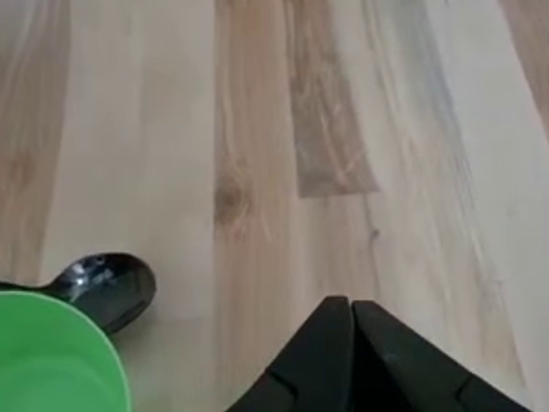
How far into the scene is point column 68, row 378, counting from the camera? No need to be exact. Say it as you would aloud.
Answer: ten inches
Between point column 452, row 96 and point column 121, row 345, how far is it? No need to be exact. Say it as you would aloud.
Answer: nine inches
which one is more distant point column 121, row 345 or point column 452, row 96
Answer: point column 452, row 96
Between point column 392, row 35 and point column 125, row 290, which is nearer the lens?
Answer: point column 125, row 290
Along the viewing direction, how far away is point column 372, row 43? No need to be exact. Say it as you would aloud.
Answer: fourteen inches
